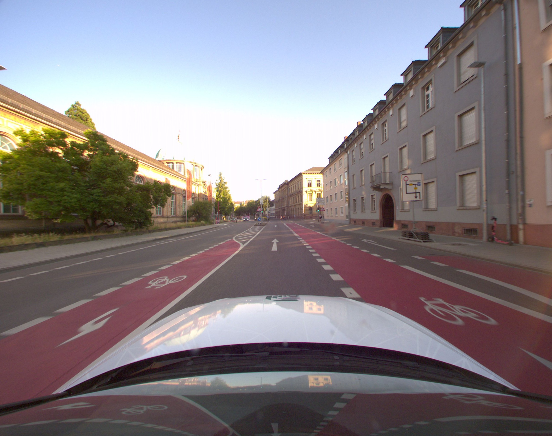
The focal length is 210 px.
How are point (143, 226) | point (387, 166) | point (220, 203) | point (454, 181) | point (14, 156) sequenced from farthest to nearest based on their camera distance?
point (220, 203) > point (143, 226) > point (387, 166) > point (14, 156) > point (454, 181)

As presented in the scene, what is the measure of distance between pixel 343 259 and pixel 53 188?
16.9 m

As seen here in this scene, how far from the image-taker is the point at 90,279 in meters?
5.48

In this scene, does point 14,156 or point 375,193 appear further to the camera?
point 375,193

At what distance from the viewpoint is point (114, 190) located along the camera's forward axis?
14506mm

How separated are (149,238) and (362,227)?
19735mm

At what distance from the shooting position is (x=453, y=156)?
40.4 feet

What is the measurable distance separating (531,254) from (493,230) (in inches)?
144

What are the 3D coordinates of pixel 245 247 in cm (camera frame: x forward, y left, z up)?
(984, 164, -145)

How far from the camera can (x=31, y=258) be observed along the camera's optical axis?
28.1 ft

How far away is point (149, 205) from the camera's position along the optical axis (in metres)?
20.6

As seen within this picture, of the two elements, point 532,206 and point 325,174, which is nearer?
point 532,206

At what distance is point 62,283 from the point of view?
5217 mm

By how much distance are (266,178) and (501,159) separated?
3425 centimetres

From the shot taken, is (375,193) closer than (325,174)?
Yes

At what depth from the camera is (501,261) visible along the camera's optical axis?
6.55 m

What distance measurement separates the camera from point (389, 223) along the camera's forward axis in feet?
70.4

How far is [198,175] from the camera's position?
192 feet

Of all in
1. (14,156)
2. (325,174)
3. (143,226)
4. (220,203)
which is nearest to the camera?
(14,156)

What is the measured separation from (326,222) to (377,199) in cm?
1663

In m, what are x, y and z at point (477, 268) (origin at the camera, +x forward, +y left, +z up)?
(5.75, -5.49, -1.41)

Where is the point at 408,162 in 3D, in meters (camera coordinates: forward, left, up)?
(16.54, -10.34, 4.26)

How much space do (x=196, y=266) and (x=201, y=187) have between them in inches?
1965
